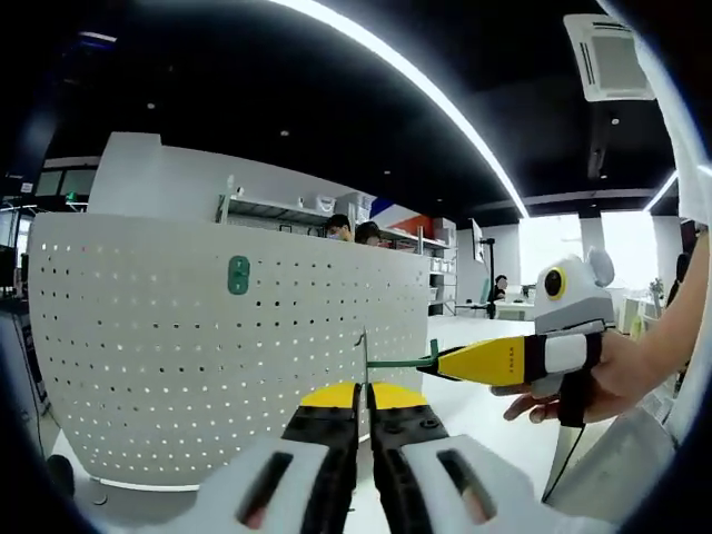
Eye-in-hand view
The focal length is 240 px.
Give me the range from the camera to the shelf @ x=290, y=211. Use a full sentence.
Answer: From the viewpoint of this photo, the shelf @ x=290, y=211 is 250.4 centimetres away.
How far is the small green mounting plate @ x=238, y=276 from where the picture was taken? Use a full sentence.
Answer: The camera's distance to the small green mounting plate @ x=238, y=276 comes out to 24.6 centimetres.
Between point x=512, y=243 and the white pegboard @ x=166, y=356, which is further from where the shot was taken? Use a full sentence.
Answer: Comparing point x=512, y=243 and the white pegboard @ x=166, y=356, the more distant object is point x=512, y=243.
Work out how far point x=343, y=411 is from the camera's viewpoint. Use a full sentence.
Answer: As far as I can tell, point x=343, y=411 is 7.7 centimetres from the camera.
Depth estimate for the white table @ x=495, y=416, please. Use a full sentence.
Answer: The white table @ x=495, y=416 lies at roughly 40.2 centimetres from the camera.
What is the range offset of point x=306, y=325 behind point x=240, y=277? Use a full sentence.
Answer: The depth gap between point x=240, y=277 and the farther point x=306, y=325 is 5.9 centimetres.
